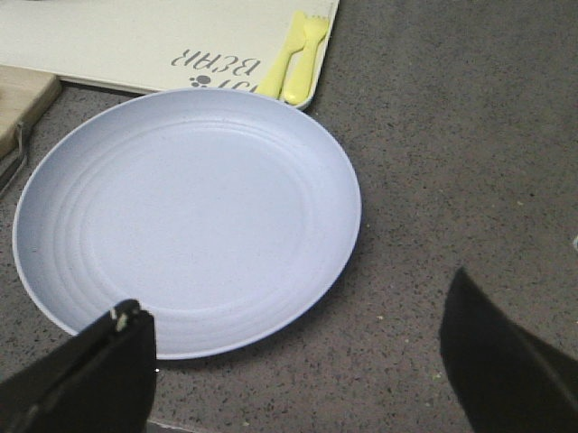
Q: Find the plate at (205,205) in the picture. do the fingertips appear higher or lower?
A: In the picture, the fingertips appear lower than the plate at (205,205).
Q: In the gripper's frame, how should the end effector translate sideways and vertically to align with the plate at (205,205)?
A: You'd move 6.5 centimetres left and 4.5 centimetres down.
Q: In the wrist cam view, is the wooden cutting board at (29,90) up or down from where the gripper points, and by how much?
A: Should be 2.9 centimetres up.
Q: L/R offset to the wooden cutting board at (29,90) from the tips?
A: About 22.4 centimetres left, I think.
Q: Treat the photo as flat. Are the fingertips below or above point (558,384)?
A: The fingertips appear above point (558,384) in the photo.
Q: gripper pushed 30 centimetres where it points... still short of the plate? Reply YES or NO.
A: NO
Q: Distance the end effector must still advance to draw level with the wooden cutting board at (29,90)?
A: 29.2 centimetres along the approach axis.
